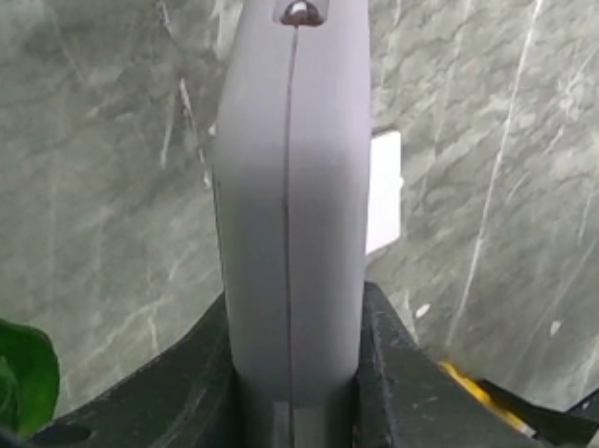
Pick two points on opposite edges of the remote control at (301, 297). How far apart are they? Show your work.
Physical span ~ 1.6 cm
Opposite edges: (226, 297), (361, 297)
Span in the image = 361 - 226 = 135 px
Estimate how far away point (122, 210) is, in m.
0.245
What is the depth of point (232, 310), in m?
0.092
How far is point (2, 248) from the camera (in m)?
0.228
